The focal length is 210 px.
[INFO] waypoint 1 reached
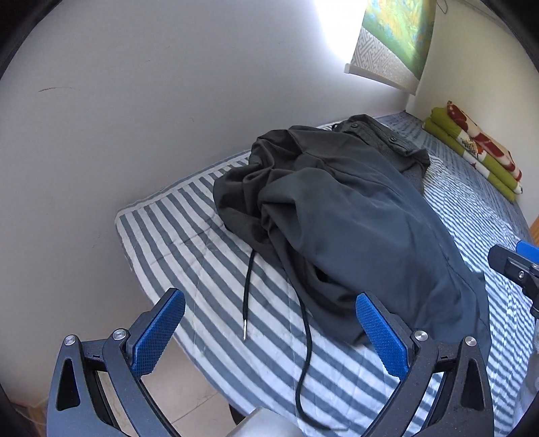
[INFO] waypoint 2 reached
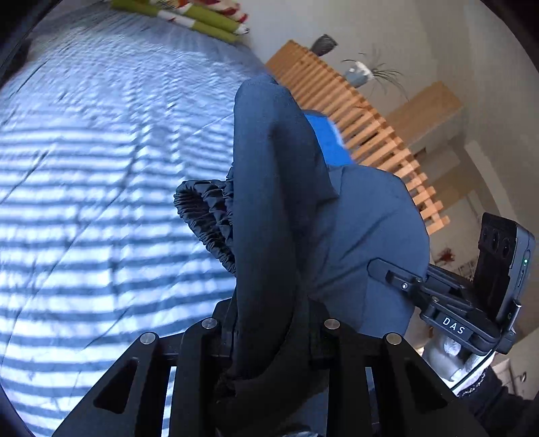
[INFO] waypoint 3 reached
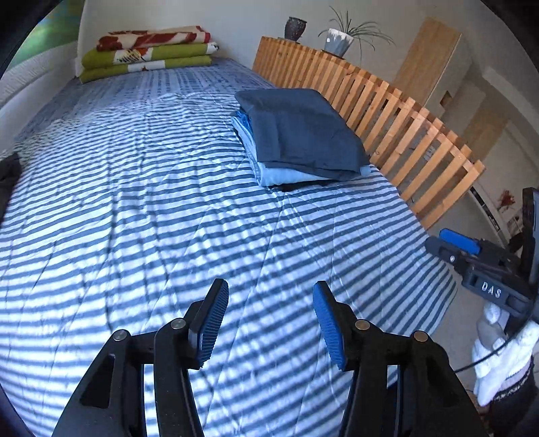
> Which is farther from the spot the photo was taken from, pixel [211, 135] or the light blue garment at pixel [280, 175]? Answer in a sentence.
Of pixel [211, 135] and the light blue garment at pixel [280, 175], the more distant from the viewpoint is pixel [211, 135].
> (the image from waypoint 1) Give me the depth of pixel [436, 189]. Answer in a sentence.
Along the camera's viewing axis, pixel [436, 189] is 39.5 cm out.
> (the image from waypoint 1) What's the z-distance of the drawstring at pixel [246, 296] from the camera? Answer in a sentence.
The depth at the drawstring at pixel [246, 296] is 19.3 cm.
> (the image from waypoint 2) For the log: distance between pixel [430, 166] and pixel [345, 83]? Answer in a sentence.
The real-world distance between pixel [430, 166] and pixel [345, 83] is approximately 387.6 cm.
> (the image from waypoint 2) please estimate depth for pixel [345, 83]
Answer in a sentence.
Pixel [345, 83] sits 79.8 cm from the camera.
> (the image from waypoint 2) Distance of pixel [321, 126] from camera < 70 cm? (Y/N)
Y
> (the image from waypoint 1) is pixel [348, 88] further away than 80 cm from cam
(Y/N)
N
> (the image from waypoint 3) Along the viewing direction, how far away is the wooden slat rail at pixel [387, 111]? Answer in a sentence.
Along the camera's viewing axis, the wooden slat rail at pixel [387, 111] is 52.5 cm out.
